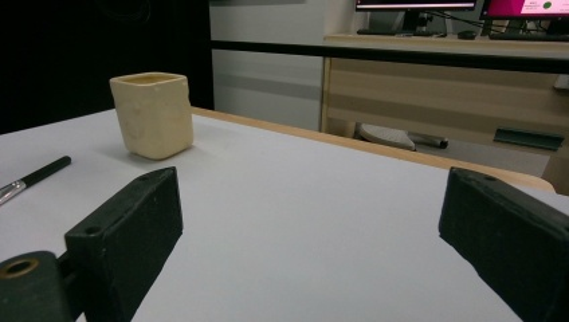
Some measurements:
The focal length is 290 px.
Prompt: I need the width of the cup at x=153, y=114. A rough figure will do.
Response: 0.10 m

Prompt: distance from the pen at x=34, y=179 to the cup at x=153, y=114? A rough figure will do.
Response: 0.16 m

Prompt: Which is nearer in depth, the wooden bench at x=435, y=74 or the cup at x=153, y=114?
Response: The cup

